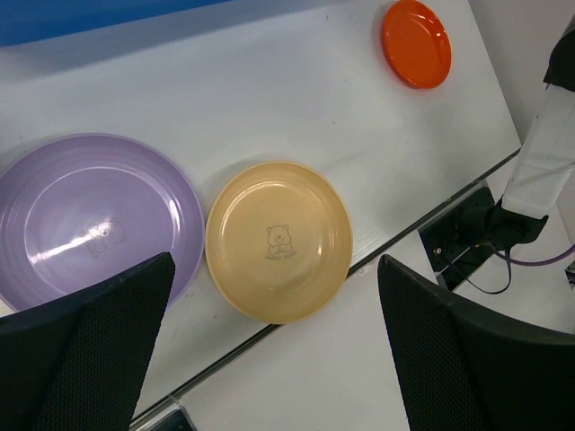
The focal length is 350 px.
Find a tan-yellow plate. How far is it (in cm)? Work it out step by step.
Location: (278, 231)
Edge pixels: (278, 162), (278, 323)
Size in the image = 323 - 162 = 161 px
True size ~ 20.0 cm
Distance from the camera = focal length * true size / size in the image = 350 * 20.0 / 161 = 43.5 cm
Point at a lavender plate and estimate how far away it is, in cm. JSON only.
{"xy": [92, 204], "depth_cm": 36.2}
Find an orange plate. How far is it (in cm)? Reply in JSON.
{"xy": [414, 35], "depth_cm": 58.9}
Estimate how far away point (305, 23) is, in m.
0.501
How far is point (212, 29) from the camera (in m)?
0.438
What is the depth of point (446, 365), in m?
0.082
